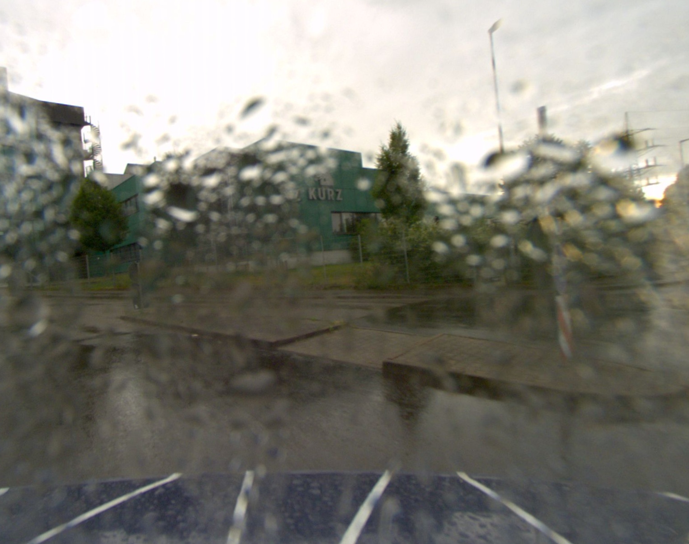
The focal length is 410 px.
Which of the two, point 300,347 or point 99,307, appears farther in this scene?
point 99,307

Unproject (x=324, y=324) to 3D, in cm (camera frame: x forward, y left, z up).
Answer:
(1021, 57, -128)

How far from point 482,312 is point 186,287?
43.6 ft

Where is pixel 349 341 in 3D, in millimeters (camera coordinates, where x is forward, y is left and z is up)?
(8071, -18, -1323)

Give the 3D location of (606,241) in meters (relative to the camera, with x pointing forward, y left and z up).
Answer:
(21.07, -11.00, 1.33)

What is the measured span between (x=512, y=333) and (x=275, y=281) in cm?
990

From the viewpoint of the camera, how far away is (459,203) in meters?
47.5

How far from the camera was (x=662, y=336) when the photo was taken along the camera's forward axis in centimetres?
877

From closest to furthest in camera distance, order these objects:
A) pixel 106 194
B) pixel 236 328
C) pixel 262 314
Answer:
pixel 236 328 → pixel 262 314 → pixel 106 194

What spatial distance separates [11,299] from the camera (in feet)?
65.9

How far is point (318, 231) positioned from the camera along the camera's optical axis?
26.2 m

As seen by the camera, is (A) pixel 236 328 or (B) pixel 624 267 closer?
(A) pixel 236 328

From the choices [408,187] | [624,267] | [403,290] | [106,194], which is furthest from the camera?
[106,194]

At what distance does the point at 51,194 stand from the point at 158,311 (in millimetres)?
44766

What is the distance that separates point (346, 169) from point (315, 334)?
22.0 m

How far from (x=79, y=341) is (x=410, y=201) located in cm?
1513

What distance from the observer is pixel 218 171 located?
3094 cm

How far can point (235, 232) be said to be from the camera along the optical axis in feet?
87.9

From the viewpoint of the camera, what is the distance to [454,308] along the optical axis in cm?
1854

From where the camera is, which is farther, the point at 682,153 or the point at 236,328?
the point at 682,153

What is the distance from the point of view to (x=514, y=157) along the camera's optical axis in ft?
83.7

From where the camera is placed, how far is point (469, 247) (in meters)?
18.2

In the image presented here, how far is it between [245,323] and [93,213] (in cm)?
2312
